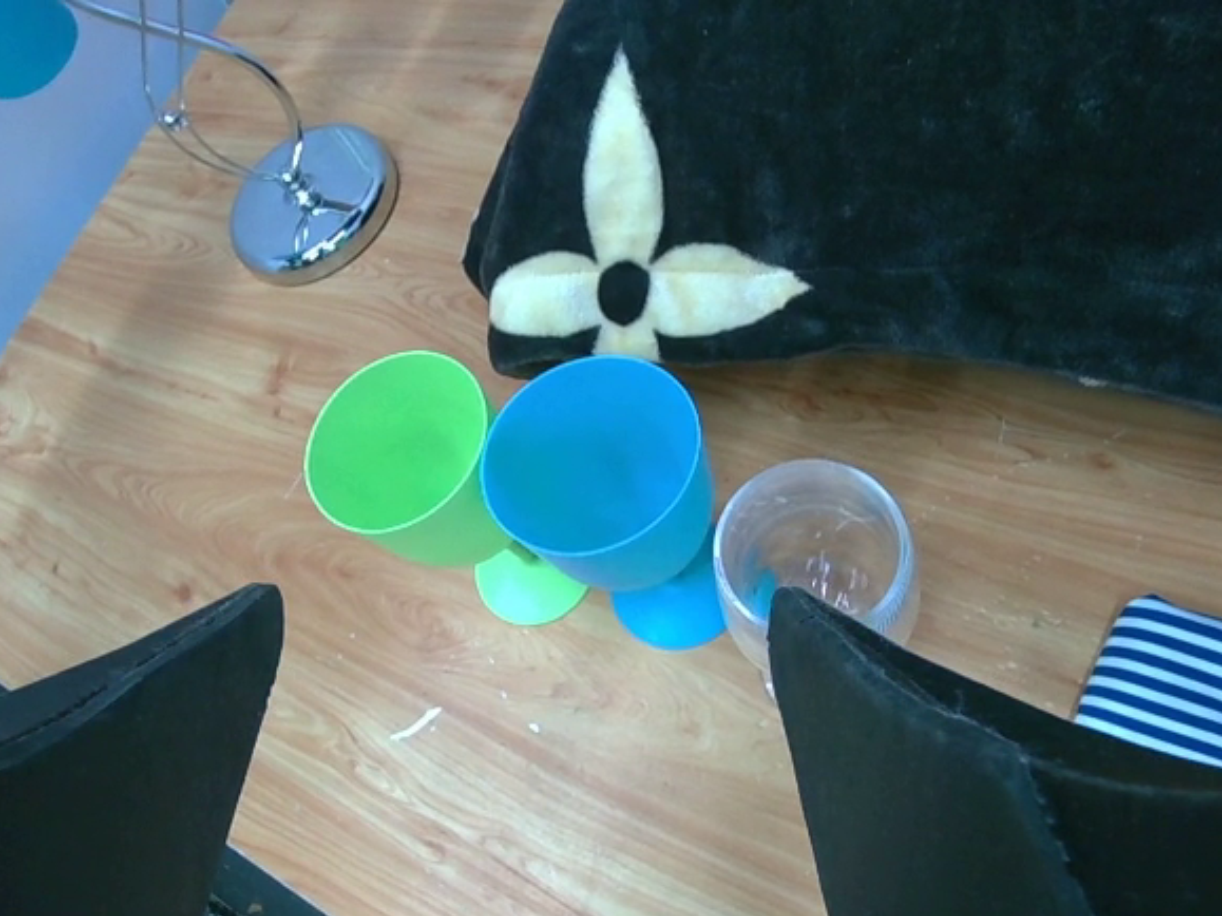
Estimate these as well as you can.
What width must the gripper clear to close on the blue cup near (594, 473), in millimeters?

86 millimeters.

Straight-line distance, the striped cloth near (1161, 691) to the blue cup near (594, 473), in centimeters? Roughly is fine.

26 centimeters.

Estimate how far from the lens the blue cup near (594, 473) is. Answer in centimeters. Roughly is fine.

37 centimeters.

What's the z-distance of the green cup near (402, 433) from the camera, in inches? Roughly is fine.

15 inches.

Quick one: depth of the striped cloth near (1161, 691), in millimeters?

343 millimeters.

